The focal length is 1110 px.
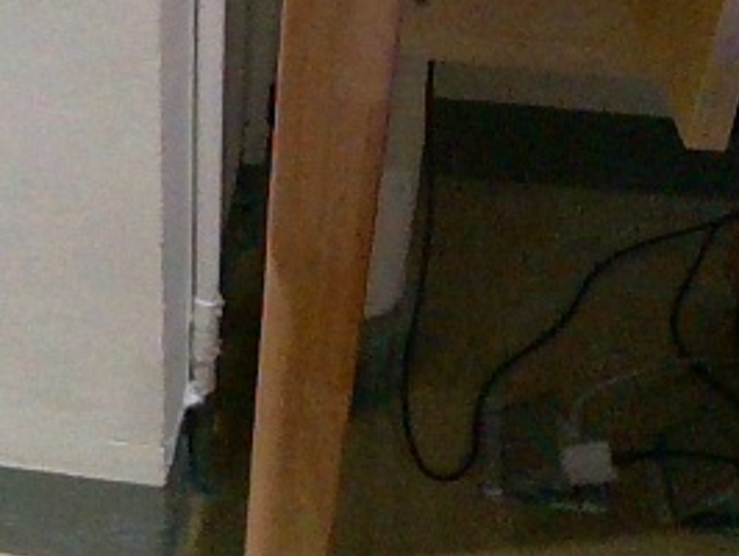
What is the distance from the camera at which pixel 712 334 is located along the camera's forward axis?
1426mm

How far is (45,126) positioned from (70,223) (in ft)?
0.267

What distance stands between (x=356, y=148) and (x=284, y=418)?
0.133 meters

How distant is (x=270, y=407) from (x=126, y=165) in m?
0.332

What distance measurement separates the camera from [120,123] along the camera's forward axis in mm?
724

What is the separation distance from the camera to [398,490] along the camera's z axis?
1155 millimetres

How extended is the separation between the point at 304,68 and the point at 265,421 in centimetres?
17.1

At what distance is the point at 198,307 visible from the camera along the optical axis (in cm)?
95.7

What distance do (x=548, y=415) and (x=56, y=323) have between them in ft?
2.028

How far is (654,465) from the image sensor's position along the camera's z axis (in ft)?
4.013

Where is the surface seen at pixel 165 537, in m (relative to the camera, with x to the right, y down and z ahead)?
(-0.181, 0.229, 0.989)

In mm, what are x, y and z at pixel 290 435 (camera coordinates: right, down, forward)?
(-34, 65, 470)

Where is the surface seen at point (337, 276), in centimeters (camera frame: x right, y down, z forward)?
(-1.3, -0.1, 41.8)

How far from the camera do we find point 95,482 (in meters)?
0.948

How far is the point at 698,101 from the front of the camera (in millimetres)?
376

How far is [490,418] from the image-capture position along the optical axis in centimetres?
125.6

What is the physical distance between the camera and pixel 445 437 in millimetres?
1224
